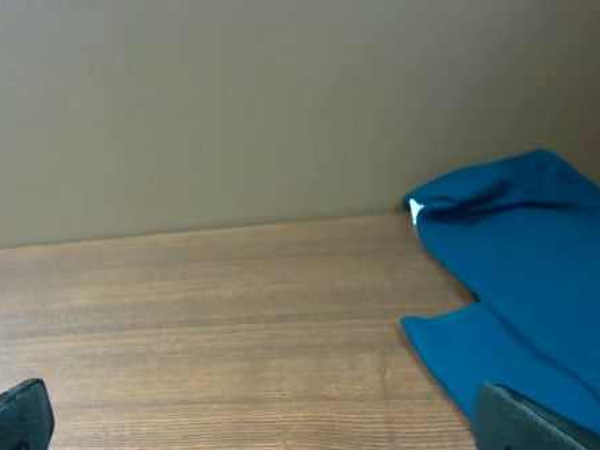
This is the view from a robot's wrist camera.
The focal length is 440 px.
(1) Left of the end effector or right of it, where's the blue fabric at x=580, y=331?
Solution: From what I can see, right.
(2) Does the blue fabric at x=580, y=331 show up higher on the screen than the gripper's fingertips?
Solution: Yes.
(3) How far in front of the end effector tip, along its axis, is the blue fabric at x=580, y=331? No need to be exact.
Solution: Approximately 21 centimeters.
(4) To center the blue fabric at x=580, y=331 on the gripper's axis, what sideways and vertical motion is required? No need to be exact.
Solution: Move the gripper 24 centimeters right and 14 centimeters down.
